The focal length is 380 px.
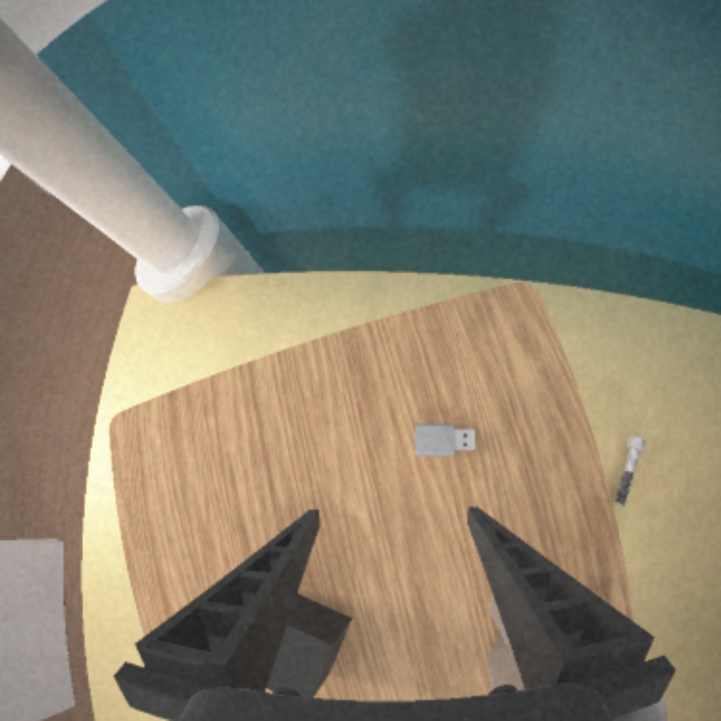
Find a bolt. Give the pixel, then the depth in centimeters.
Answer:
(629, 468), 17.8 centimeters

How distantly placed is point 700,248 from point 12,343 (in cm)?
239.4

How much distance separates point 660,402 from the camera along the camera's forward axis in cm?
19.3

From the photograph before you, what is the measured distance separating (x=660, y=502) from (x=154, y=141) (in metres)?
0.44

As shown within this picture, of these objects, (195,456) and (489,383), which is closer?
(489,383)

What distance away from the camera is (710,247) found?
0.23 metres

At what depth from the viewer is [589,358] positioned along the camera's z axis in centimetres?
21.3

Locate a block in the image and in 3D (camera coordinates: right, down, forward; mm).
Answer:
(308, 646), at (-28, 141, 152)

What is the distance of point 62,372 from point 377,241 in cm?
148.6

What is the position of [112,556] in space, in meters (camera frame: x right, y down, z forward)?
(-0.206, 0.152, 0.237)

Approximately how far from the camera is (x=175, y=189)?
0.30 meters

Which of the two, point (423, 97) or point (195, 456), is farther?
point (195, 456)

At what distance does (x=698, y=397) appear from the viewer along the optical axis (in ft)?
0.61

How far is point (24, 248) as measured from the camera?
5.506 ft

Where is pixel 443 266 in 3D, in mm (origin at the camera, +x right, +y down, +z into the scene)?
(84, -99, 384)

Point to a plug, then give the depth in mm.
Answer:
(443, 441), 209 mm

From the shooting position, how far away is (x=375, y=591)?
0.641ft

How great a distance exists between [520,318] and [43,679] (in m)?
1.77

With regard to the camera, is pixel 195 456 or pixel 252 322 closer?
pixel 195 456

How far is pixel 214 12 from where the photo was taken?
0.466ft
